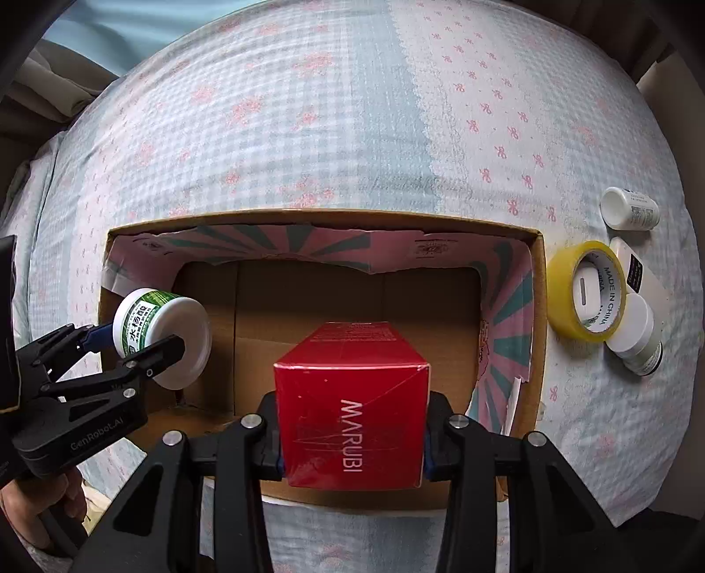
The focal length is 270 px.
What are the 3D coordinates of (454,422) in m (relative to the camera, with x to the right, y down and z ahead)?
(0.032, 0.038, 0.076)

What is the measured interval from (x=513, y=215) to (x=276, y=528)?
42.7 cm

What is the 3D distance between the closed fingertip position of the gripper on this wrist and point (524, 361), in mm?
98

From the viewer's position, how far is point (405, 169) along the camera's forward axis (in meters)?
0.23

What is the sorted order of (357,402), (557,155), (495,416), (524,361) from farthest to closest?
1. (557,155)
2. (495,416)
3. (524,361)
4. (357,402)

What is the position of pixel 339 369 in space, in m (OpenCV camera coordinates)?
(-0.004, 0.018, 0.071)

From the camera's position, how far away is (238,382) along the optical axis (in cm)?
23.5

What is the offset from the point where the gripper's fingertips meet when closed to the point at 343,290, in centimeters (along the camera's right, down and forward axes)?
(-0.9, -4.6, 9.8)

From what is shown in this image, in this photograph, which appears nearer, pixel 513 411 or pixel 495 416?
pixel 513 411

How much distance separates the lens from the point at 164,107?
26.2 centimetres

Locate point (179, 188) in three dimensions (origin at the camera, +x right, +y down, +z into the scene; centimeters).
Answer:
(-20.6, -13.4, 25.1)

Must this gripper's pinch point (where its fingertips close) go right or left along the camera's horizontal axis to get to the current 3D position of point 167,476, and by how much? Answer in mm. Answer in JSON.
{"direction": "left", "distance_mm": 50}

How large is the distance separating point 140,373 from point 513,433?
0.723 ft

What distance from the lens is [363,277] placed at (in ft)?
0.74

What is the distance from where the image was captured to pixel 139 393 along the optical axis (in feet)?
0.31

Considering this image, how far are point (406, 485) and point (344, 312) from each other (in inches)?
6.48

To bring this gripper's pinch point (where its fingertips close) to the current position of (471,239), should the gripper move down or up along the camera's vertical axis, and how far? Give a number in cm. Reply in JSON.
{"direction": "up", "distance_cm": 7.2}

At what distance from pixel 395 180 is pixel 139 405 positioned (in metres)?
0.25

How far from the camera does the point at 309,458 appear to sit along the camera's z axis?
0.07 m

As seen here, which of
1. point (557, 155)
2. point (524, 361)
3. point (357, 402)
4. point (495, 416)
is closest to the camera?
point (357, 402)

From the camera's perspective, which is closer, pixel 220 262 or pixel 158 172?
pixel 220 262

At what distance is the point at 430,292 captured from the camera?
0.22 m

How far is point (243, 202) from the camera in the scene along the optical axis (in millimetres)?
241

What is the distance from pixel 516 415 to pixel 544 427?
0.460ft

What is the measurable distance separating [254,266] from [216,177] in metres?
0.12

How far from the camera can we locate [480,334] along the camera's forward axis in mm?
205

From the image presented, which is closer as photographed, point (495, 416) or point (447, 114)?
point (495, 416)
